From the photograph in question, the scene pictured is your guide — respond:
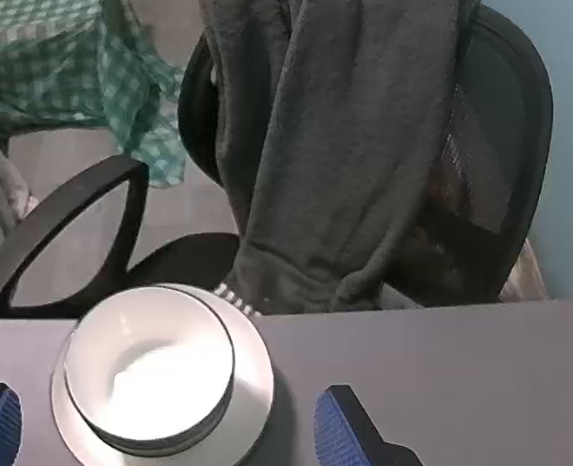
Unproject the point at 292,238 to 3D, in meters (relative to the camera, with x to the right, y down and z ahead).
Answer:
(0.007, 0.006, 0.672)

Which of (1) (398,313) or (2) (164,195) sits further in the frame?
(2) (164,195)

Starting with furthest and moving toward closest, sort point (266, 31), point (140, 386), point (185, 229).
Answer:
point (185, 229) > point (266, 31) > point (140, 386)

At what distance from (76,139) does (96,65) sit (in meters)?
0.24

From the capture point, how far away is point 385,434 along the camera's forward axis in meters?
0.41

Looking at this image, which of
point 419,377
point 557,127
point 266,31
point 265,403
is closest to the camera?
point 265,403

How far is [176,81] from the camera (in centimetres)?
163.2

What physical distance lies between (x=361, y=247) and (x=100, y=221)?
90.7cm

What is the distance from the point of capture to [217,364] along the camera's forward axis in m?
0.32

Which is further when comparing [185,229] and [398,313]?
[185,229]

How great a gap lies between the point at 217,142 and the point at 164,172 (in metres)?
0.83

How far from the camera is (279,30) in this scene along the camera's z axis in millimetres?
522

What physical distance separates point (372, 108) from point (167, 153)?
3.396 feet

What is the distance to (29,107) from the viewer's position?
1439 mm

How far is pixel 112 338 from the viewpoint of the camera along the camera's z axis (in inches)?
12.77

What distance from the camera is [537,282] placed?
839mm

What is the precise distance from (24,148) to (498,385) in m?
1.48

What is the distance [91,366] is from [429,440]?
270mm

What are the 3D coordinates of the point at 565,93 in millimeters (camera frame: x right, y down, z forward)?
(416, -202, 692)

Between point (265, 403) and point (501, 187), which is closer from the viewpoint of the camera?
point (265, 403)

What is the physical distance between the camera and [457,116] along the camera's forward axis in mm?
502

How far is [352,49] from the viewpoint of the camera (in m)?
0.50

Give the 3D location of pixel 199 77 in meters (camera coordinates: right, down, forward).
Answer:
(-0.094, -0.176, 0.583)
